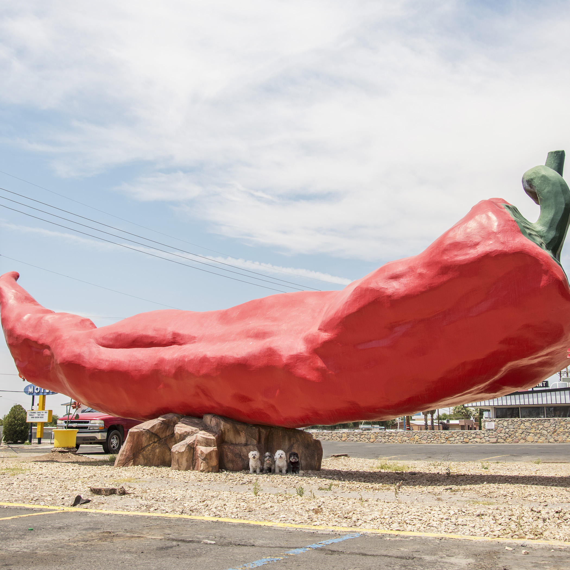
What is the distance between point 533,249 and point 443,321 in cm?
167

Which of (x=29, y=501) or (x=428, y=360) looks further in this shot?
(x=428, y=360)

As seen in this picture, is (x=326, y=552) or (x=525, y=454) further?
(x=525, y=454)

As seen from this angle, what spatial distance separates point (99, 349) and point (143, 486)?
532cm

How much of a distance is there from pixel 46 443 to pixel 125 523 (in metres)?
23.9

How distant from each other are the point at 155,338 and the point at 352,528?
8074 mm

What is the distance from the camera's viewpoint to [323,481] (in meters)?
9.66

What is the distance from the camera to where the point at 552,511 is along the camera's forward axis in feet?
20.5

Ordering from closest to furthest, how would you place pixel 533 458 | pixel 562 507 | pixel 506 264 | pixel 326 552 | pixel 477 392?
pixel 326 552, pixel 562 507, pixel 506 264, pixel 477 392, pixel 533 458

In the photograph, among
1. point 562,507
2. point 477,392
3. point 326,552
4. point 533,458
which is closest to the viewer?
point 326,552

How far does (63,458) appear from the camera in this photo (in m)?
14.4

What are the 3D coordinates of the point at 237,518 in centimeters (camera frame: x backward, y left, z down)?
(-600, 50, 248)

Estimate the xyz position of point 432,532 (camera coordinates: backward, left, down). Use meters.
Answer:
(-5.28, -1.38, 2.32)

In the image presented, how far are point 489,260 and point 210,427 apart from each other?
6.52 m

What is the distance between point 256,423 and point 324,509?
5358mm

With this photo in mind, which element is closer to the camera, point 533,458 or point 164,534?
point 164,534

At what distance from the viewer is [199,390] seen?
37.9 ft

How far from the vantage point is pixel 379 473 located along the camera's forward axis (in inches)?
459

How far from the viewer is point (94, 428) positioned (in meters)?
16.6

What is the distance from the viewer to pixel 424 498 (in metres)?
7.58

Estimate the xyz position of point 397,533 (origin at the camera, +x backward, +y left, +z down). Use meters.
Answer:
(-5.22, -1.04, 2.30)

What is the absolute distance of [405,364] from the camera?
907 cm

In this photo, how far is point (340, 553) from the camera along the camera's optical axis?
4.41 metres
